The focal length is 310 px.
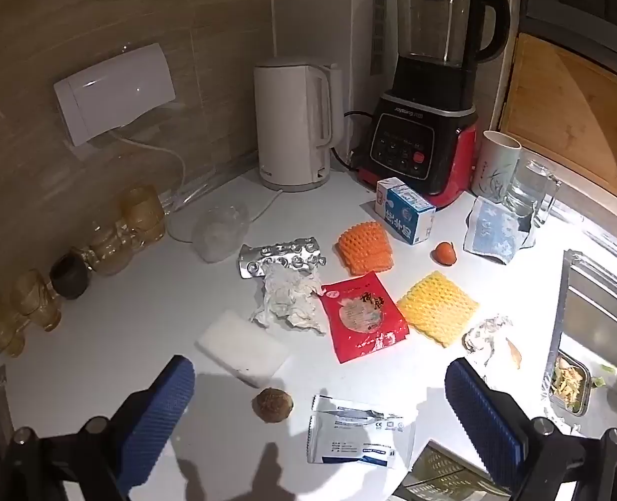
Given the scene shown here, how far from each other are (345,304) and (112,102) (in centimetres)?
44.6

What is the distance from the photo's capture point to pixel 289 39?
545mm

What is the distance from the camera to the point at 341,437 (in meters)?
0.265

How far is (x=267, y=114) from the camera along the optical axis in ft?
1.676

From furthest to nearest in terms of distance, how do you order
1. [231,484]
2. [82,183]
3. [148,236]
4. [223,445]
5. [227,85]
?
[227,85] → [148,236] → [82,183] → [223,445] → [231,484]

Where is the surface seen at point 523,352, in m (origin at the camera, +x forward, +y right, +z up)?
(0.316, 0.282, -0.127)

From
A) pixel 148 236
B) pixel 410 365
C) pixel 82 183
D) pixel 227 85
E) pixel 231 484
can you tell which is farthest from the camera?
pixel 227 85

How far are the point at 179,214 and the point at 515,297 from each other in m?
0.604

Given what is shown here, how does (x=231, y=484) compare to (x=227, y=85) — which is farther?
(x=227, y=85)

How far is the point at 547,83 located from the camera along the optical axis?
0.484 m

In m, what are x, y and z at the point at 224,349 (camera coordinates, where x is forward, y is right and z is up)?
(0.328, -0.096, -0.110)

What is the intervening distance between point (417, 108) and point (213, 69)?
0.380 meters

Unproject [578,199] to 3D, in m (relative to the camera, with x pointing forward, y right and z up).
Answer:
(0.481, 0.589, 0.133)

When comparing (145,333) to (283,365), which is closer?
(283,365)

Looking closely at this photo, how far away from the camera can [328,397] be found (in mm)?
298

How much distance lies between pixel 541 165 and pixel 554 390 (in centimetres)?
47.4

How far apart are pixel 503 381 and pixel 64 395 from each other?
56.8 centimetres

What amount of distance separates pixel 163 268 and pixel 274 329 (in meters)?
0.221

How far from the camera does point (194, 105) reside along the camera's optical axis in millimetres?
513

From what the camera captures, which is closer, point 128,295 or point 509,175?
point 128,295

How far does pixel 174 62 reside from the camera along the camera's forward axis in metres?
0.434

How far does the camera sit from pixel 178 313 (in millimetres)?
389

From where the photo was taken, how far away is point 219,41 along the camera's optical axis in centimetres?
47.7
